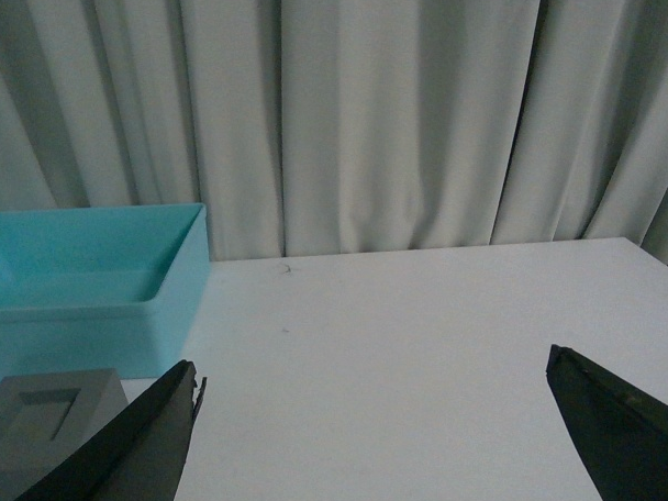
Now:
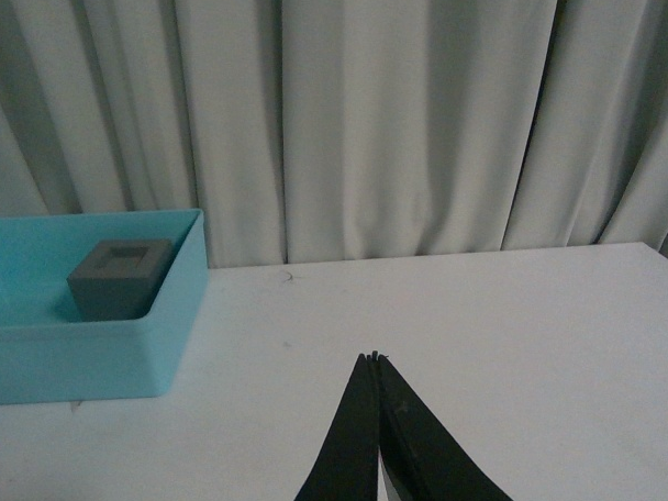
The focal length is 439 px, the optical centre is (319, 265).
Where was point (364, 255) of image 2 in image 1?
[359, 249]
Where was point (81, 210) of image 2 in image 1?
[89, 204]
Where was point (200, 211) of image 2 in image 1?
[203, 205]
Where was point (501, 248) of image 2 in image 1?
[490, 243]
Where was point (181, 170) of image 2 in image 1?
[185, 166]
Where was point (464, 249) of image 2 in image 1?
[455, 244]
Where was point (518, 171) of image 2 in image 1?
[504, 169]
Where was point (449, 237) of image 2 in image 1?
[441, 232]
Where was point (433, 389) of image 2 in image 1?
[422, 370]
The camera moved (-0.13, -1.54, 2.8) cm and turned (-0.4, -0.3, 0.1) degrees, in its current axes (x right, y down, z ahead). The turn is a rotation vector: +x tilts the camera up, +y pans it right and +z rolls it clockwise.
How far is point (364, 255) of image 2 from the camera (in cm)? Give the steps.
Same point in image 1: (359, 249)
Lens distortion: small
With the camera's turn undone = (359, 249) rotated by (0.4, 0.3, -0.1) degrees = (361, 246)
Shift in y = 246 − 255 = -9 px, too small to triangulate
Depth ≈ 64.8 cm
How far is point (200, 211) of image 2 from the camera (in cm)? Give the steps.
Same point in image 1: (203, 205)
Lens distortion: small
With the camera's turn undone = (203, 205) rotated by (0.4, 0.3, -0.1) degrees = (205, 202)
Shift in y = 202 − 211 = -9 px, too small to triangulate
Depth ≈ 55.6 cm
